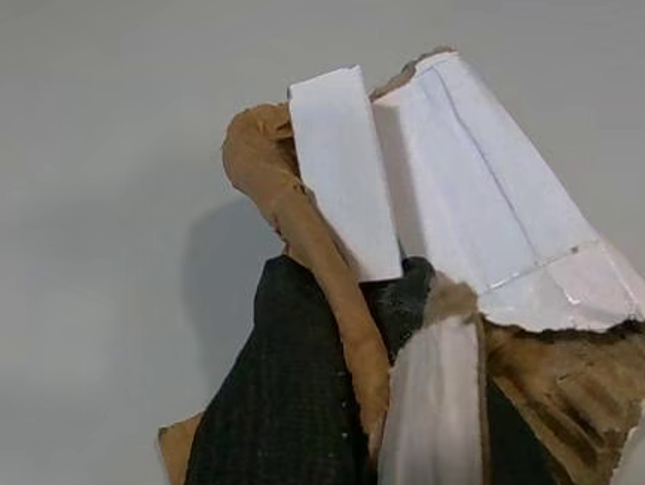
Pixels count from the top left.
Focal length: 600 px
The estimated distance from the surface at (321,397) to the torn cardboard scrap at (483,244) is 6.1 cm.
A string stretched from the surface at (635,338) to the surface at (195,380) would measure 8.1 cm.
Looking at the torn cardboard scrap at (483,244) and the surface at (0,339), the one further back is the surface at (0,339).
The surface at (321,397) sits 6.5 cm from the camera.
